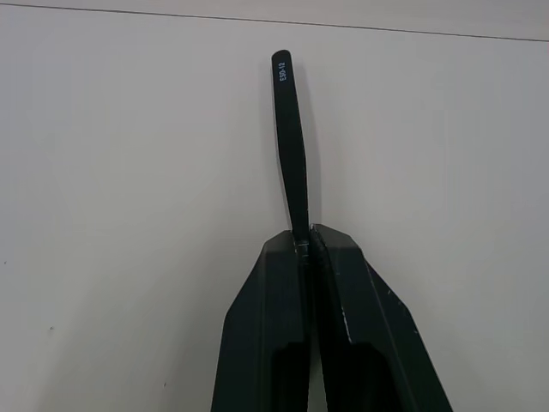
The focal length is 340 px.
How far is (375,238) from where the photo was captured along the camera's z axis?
4.11 inches

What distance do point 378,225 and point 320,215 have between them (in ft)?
0.061

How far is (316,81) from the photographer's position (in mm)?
143

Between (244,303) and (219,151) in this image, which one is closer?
(244,303)

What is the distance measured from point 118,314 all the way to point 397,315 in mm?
74

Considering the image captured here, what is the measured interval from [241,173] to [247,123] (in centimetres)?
2.4

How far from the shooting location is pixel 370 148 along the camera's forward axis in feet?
0.396

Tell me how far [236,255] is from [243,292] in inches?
1.33

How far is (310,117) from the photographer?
0.425ft

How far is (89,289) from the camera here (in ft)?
0.319

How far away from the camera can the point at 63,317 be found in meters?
0.094

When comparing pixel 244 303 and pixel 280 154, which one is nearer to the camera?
pixel 244 303

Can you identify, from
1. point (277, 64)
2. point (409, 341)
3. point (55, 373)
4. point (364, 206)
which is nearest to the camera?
point (409, 341)

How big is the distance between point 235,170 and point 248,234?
25 mm

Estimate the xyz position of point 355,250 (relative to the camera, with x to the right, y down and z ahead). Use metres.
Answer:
(0.018, 0.010, 0.074)

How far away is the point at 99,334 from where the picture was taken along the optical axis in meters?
0.091

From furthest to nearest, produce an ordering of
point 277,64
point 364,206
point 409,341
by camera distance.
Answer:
1. point 277,64
2. point 364,206
3. point 409,341

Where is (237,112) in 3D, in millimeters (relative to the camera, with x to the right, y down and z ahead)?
(-15, -36, 133)

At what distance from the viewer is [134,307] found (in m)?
0.095

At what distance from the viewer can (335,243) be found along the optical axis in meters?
0.079

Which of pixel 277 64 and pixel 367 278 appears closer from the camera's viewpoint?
pixel 367 278

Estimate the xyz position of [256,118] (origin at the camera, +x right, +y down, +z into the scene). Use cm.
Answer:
(-0.7, -3.3, 13.0)
